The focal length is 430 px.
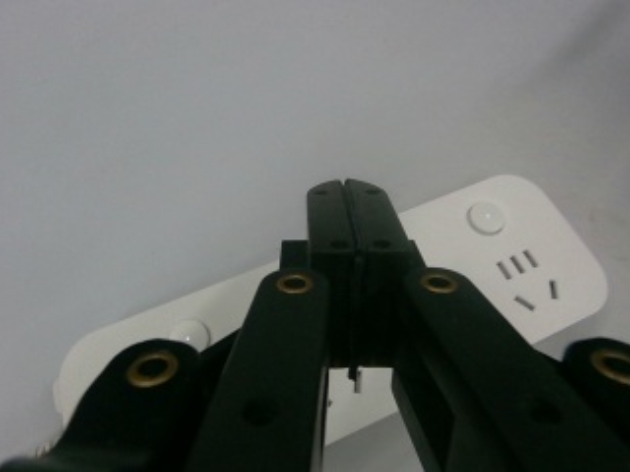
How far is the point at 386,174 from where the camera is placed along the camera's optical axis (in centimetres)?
22.5

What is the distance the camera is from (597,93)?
0.255m

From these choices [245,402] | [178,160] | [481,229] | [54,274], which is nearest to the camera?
[245,402]

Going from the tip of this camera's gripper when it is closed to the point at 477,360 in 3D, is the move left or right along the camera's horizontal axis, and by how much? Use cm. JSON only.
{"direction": "right", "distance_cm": 1.8}

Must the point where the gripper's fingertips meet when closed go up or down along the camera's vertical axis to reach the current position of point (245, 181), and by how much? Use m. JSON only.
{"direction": "up", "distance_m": 0.023}

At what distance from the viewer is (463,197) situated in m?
0.182

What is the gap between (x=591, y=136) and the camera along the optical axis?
0.240 meters

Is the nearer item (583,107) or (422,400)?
(422,400)

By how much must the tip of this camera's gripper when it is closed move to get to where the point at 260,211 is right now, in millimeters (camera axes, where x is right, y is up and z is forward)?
(-31, 8, 106)

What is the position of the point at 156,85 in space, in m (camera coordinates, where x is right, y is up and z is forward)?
(-0.094, 0.089, 0.251)

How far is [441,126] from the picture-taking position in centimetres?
24.1

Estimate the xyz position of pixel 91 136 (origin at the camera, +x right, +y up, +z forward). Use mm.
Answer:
(-123, 55, 233)

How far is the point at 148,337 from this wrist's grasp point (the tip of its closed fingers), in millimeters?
89

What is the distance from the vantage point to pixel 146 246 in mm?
204

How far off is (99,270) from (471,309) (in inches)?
7.06

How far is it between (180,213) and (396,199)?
10.9 centimetres

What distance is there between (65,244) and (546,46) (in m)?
0.304

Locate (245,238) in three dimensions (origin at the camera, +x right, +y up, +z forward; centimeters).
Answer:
(-3.4, -0.1, 20.6)

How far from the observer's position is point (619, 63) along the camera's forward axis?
10.49 inches

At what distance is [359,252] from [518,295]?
0.107 m

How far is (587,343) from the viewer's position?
2.55 inches

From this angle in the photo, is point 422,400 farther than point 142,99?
No

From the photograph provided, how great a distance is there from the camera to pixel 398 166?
228mm

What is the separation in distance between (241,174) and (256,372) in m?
0.177

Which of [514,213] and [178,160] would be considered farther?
[178,160]

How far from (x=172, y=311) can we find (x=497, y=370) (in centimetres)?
12.7

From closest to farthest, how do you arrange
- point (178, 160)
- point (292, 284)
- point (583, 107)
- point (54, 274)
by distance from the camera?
1. point (292, 284)
2. point (54, 274)
3. point (178, 160)
4. point (583, 107)
